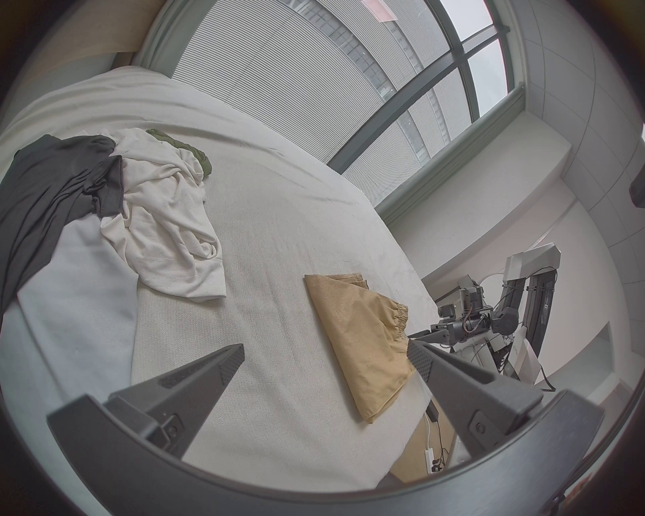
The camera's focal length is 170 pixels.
Prompt: Range to pixel column 297, row 135 (inches)? Format: JSON
Response: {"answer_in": 43.2}

Prompt: Need the farther of pixel column 271, row 192 and pixel column 166, row 281 from the camera. Format: JSON
Response: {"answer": "pixel column 271, row 192"}

Prompt: Which of these two is further from the camera: pixel column 448, row 299, pixel column 381, row 271? Format: JSON
Response: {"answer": "pixel column 448, row 299"}

Prompt: Pixel column 429, row 277 and pixel column 319, row 188: which one is nearer to the camera? Format: JSON
Response: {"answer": "pixel column 319, row 188"}

